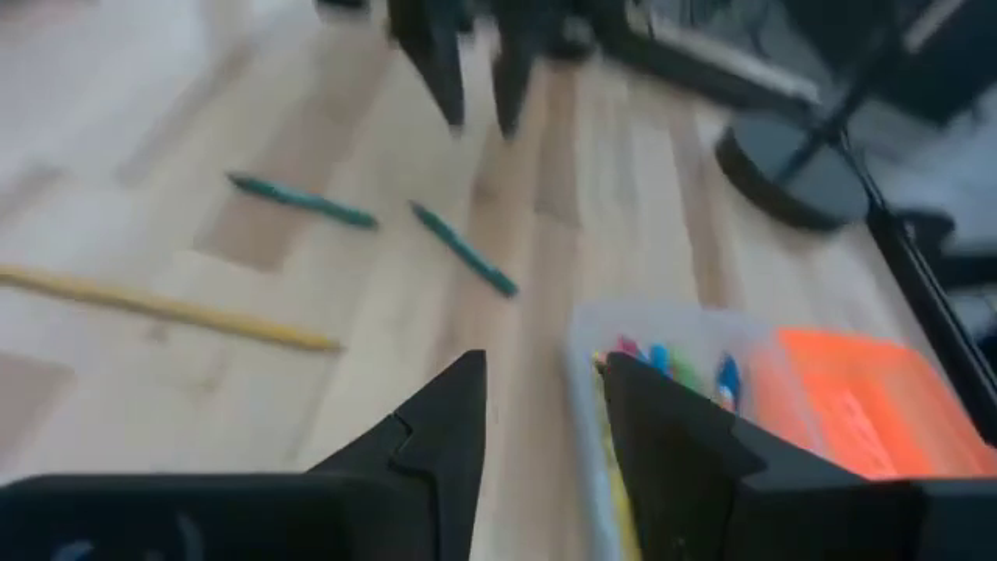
Along the tool's pointing axis, how far past the tip is the green pen at (486, 270)? Tell me briefly.
Close to 0.199 m.

How close are the fingertips to the yellow pencil at (67, 287), distance-wise? Tell me briefly.
0.233 m, roughly.

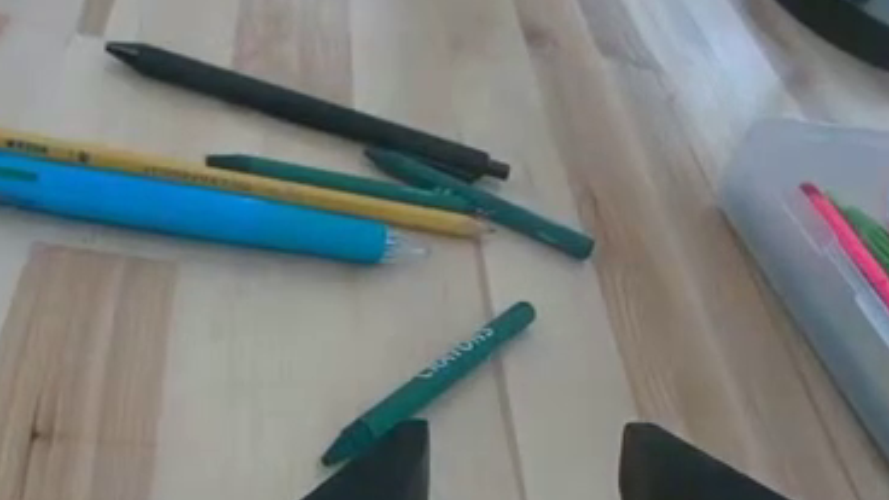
Along the tool's pointing axis, how far past the tip is the green crayon at (460, 361)? Tell me briefly.
Close to 0.113 m.

How close are the fingertips to the blue pen at (95, 194), distance-wise? Tell me briefly.
0.159 m, roughly.

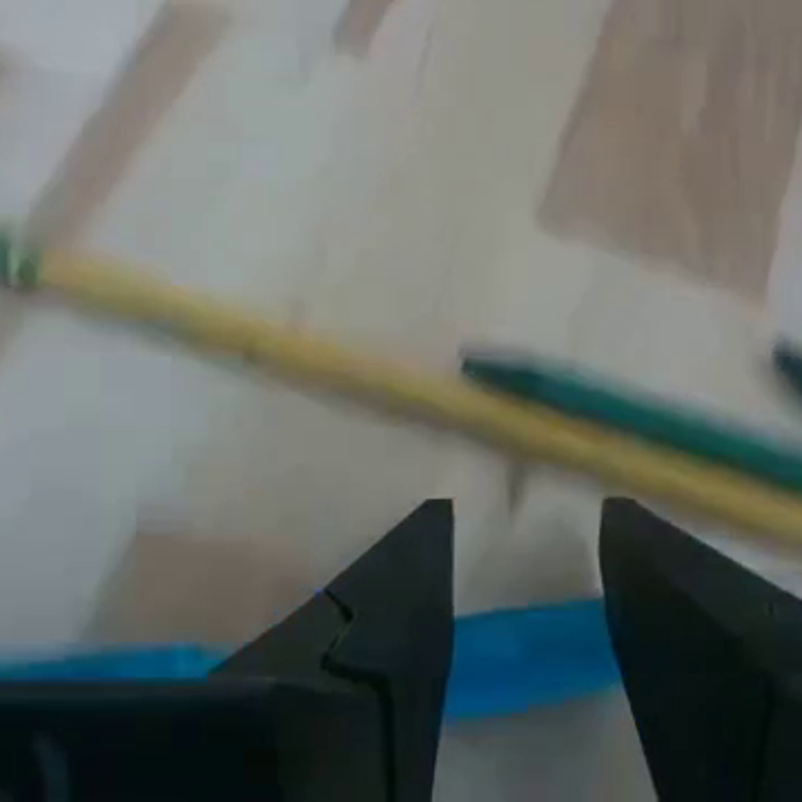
Along the tool's pointing axis, how far past the tip is the green pen at (569, 390)? Tell me briefly.
Close to 0.017 m.

How close are the fingertips to the yellow pencil, distance-wise? Tell me briefly.
0.026 m, roughly.

